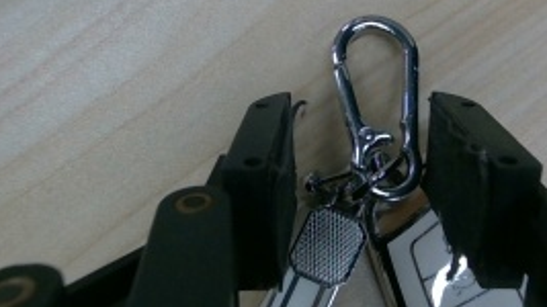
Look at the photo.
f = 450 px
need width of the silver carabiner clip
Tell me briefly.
About 0.016 metres, judging by the image.

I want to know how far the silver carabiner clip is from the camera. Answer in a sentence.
I'd estimate 0.092 metres.

